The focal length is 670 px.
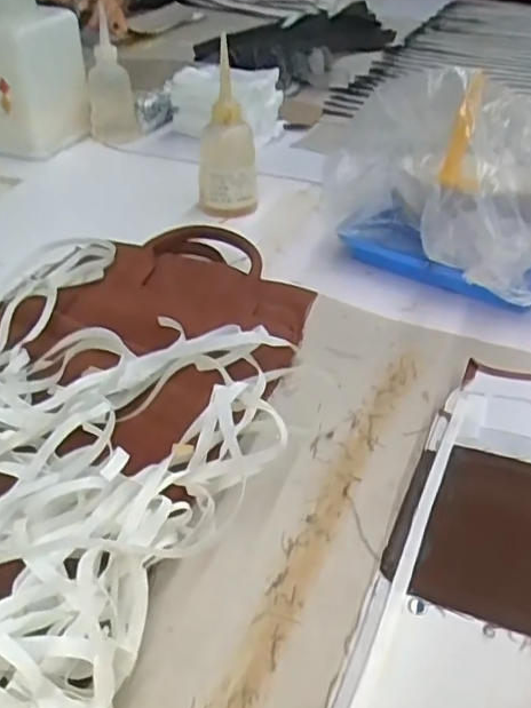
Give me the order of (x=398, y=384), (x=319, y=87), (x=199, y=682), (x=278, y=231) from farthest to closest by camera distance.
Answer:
(x=319, y=87)
(x=278, y=231)
(x=398, y=384)
(x=199, y=682)

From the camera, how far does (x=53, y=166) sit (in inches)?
35.47

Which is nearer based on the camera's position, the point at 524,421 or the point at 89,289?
the point at 524,421

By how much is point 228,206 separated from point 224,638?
1.681ft

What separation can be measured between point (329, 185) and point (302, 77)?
0.734 metres

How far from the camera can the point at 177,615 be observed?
1.160ft

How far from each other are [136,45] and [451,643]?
1570 mm

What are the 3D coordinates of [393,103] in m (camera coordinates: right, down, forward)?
(0.118, -0.233, 0.630)

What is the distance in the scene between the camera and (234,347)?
46.4cm

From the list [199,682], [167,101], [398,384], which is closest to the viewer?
[199,682]

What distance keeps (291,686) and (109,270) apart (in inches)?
15.79

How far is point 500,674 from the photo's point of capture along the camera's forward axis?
0.328 meters

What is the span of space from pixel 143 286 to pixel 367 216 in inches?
8.93

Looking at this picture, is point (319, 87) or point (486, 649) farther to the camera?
point (319, 87)

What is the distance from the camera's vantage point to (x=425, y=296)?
2.123 ft

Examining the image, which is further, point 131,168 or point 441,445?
point 131,168

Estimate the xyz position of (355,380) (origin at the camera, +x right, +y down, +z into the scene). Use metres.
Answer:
(0.070, 0.021, 0.525)

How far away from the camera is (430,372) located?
0.533m

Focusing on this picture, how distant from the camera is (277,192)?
32.12 inches

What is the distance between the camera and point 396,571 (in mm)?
374

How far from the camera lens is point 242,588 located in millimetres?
366

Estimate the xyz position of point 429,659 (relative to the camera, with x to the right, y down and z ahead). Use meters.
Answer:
(0.083, 0.154, 0.336)

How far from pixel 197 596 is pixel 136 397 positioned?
165 mm
